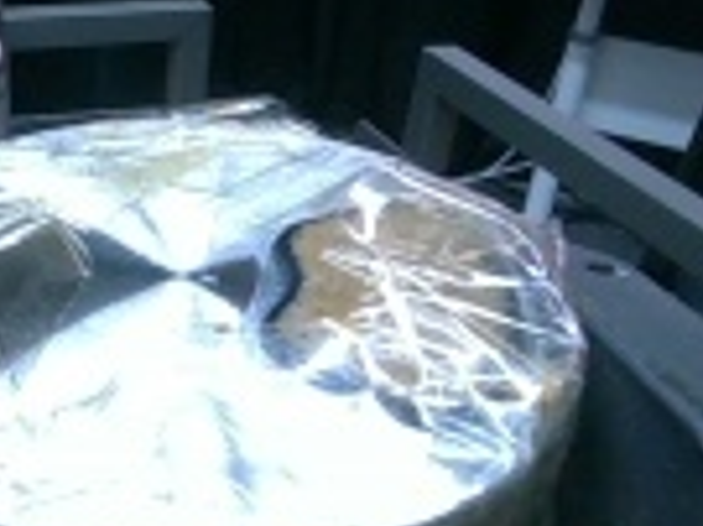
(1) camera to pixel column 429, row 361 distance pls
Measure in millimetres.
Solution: Around 81 mm
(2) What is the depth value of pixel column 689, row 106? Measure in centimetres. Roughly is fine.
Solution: Around 199 cm
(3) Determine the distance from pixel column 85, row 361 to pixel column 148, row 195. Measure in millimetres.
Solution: Around 20 mm
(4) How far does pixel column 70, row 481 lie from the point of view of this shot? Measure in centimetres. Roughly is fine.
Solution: Around 7 cm
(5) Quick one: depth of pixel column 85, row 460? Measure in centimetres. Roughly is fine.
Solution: Around 7 cm
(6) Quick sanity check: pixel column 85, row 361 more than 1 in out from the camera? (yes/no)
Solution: Yes
